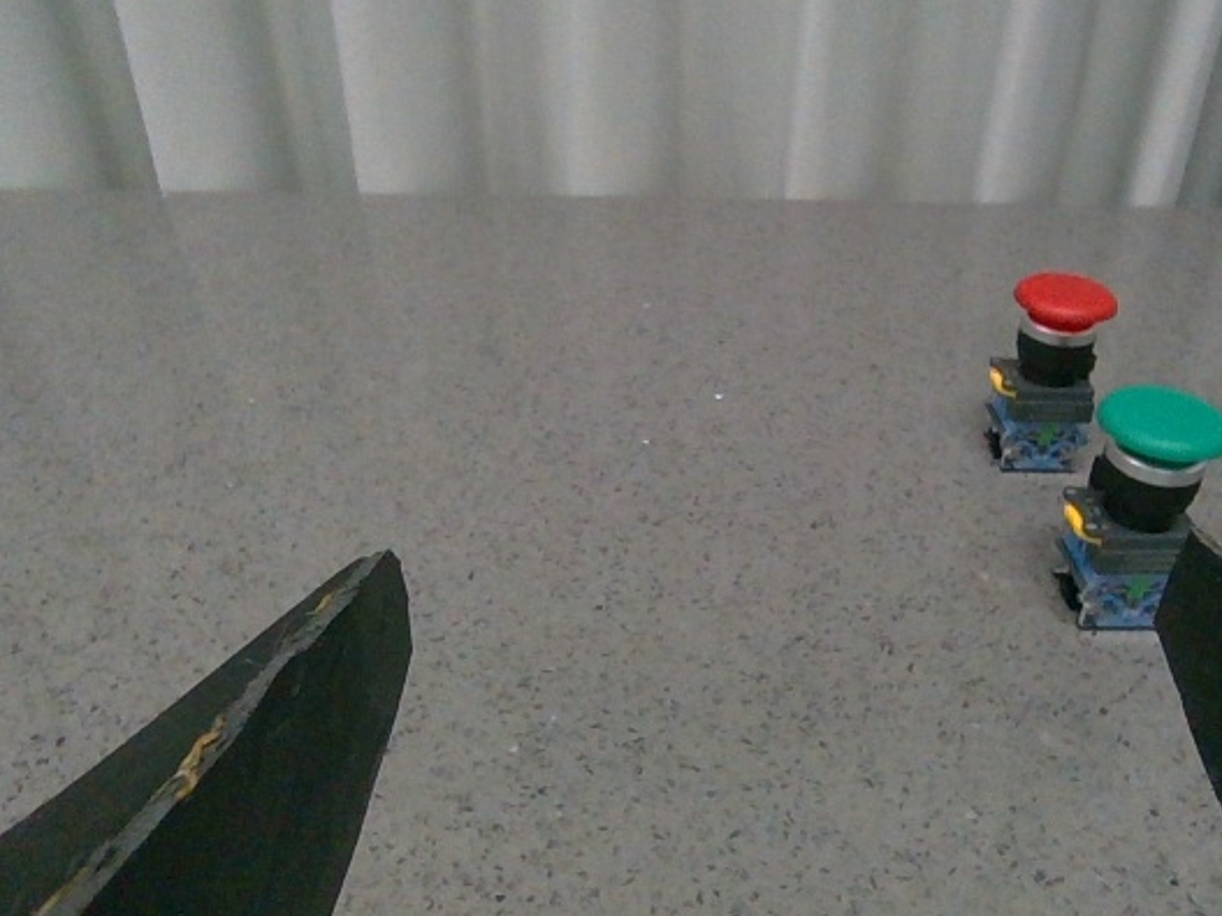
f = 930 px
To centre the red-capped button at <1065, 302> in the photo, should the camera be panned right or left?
right
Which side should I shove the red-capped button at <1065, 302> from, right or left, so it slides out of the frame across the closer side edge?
left
